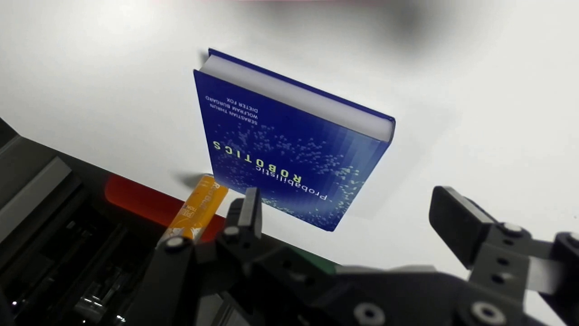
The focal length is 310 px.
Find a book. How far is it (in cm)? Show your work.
Location: (298, 143)
Edge pixels: (201, 114), (367, 176)
Span in the image = √((367 - 201)² + (176 - 114)²) = 177 px
Real span ≈ 20.1 cm
Depth = focal length × real span / span in the image = 310 × 20.1 / 177 = 35.2 cm
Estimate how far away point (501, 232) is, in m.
0.113
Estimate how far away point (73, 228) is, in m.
4.250
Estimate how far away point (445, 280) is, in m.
0.086
